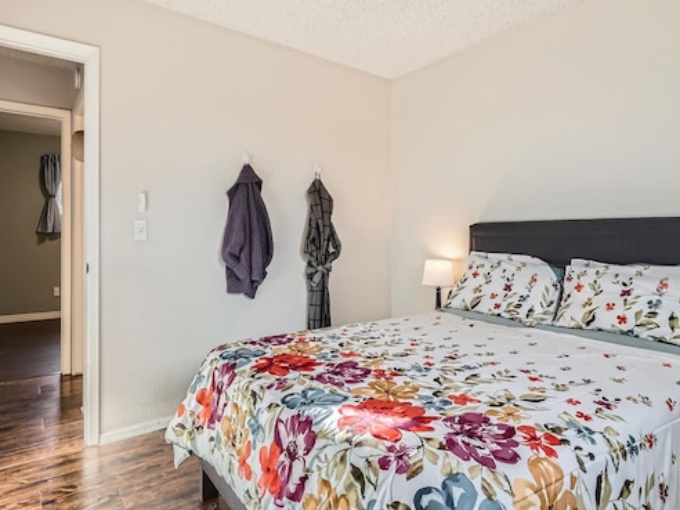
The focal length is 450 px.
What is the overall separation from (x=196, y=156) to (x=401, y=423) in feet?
7.58

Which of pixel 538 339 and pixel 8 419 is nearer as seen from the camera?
pixel 538 339

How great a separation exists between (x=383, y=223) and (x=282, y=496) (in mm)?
2891

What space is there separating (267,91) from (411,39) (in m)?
1.12

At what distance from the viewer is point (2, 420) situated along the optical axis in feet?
9.58

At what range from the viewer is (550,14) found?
2.78 m

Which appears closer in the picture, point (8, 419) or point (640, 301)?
point (640, 301)

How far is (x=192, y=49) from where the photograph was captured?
2.88 m

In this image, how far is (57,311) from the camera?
637 centimetres

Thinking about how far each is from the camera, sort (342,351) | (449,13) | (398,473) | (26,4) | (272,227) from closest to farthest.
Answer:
(398,473), (342,351), (26,4), (449,13), (272,227)

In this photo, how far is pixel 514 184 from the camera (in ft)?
10.0

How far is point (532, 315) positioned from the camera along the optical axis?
2.46 m

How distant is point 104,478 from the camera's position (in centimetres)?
227

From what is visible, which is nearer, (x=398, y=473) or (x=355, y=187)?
(x=398, y=473)

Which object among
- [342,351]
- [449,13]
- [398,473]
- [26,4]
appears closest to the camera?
[398,473]

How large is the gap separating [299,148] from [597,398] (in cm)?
262

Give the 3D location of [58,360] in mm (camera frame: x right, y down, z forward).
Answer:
(-2618, 969, 4292)

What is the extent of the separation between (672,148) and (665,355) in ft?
3.81

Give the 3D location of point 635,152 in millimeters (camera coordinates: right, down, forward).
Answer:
(1653, -575, 2436)

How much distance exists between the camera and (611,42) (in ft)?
8.19

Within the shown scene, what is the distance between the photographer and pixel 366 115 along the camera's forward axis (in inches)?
151

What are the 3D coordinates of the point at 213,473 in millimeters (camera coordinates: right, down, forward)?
(-526, 907, 1936)

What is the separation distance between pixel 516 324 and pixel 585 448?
140cm
